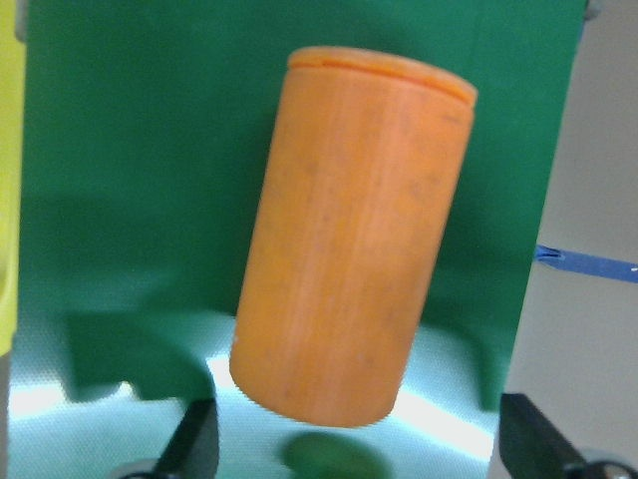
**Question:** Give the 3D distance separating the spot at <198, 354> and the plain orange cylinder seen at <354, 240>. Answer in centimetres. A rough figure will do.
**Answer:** Around 6 centimeters, point to point.

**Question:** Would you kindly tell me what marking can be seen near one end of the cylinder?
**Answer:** A thin groove or seam runs around it near its upper end.

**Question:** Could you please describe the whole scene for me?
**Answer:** An orange cylinder is seen close up against a glossy green surface that has bright reflections near the bottom. Part of something yellow shows at the left edge, and a pale surface with a blue strip is on the right. Dark gripper tips poke in at the bottom of the view.

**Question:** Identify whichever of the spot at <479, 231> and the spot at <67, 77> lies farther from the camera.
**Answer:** The spot at <479, 231> is further.

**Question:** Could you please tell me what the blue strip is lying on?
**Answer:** The blue strip is on the pale surface beside the green area.

